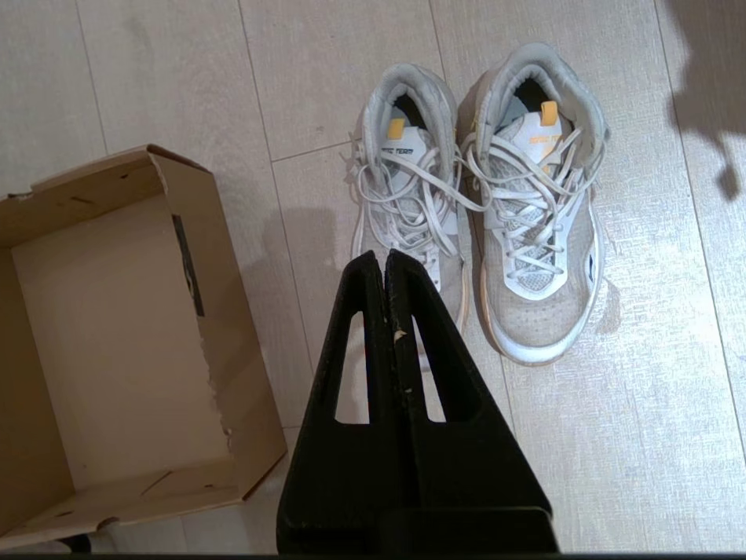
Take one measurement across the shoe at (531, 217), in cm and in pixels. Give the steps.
Real size ≈ 28.9 cm
Opposite edges: (524, 363), (540, 44)
Size in pixels = √((540 − 524)² + (363 − 44)²) = 319 px
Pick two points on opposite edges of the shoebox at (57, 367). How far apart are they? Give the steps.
Real size ≈ 33.7 cm
Opposite edges: (14, 195), (98, 527)
Size in pixels = √((98 − 14)² + (527 − 195)²) = 342 px
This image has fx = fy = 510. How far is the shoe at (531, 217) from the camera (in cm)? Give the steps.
Distance = focal length × real size / size in pixels = 510 × 28.9 / 319 = 46.2 cm
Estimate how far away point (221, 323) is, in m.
0.498
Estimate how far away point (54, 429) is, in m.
0.648
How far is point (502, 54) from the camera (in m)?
0.495
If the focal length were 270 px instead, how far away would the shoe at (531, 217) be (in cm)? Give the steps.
Distance = focal length × real size / size in pixels = 270 × 28.9 / 319 = 24.5 cm
